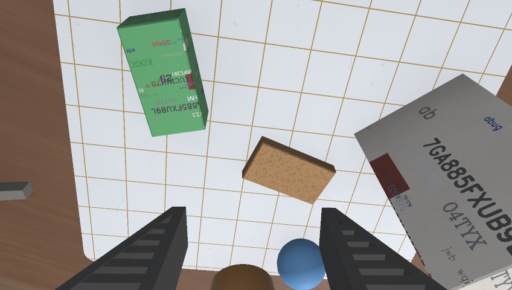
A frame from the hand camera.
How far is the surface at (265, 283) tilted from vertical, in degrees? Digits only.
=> 8
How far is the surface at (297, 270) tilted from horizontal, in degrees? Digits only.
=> 37
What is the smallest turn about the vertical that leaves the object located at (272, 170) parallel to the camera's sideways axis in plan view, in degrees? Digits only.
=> 26
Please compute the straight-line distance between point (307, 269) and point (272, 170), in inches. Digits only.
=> 3.2
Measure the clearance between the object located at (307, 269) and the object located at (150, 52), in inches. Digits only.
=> 4.9
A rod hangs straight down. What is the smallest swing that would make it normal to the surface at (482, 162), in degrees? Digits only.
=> 90
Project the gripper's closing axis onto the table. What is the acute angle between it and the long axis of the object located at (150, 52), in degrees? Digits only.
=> 82
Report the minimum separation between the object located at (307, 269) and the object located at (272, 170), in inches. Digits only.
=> 1.3
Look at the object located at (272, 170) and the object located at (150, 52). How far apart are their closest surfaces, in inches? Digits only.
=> 1.6
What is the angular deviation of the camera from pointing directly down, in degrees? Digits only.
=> 31
